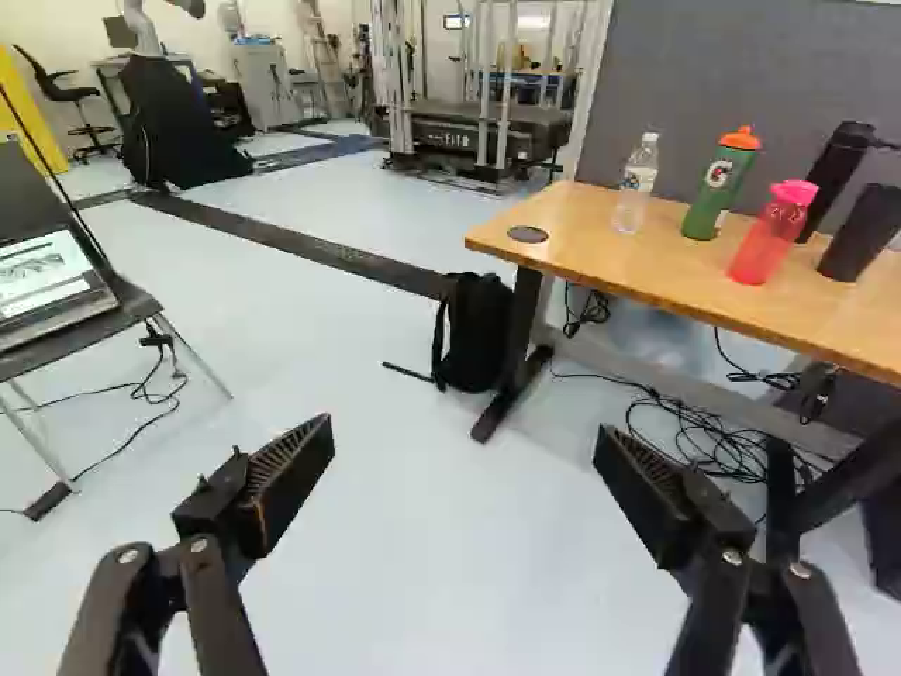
**If the picture were reflected across its vertical centre line, is the green bottle at pixel x=739, y=147 then to the right or left of the black metal leg at pixel x=521, y=369?**
left

**If the arm was aimed at the green bottle at pixel x=739, y=147 but stopped at the black metal leg at pixel x=521, y=369, on which side of its target did it miss, left or right?**
left

**If the gripper traveled in a straight line from the camera to each object, which trip would be shorter, the black metal leg at pixel x=521, y=369 or the green bottle at pixel x=739, y=147?**
the green bottle

